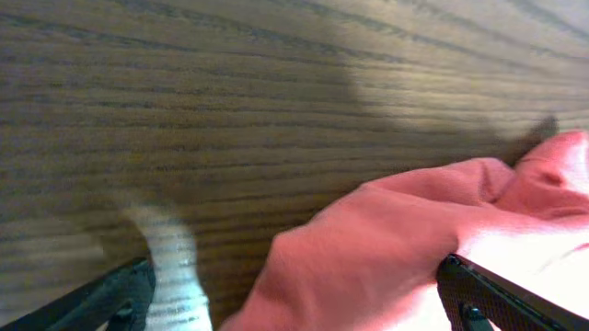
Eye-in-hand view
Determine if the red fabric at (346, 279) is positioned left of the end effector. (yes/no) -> no
